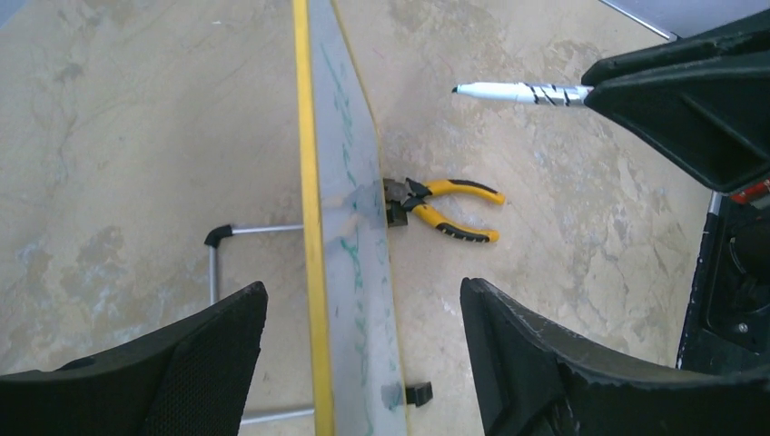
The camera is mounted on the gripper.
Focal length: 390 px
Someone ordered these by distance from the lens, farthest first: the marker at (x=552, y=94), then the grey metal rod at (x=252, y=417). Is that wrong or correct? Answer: Wrong.
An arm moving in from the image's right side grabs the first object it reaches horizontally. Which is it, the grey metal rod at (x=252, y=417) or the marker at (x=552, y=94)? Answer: The marker.
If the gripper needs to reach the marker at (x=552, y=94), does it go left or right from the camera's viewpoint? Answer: Right.
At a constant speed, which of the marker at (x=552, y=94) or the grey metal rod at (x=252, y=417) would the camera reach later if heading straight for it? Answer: The grey metal rod.
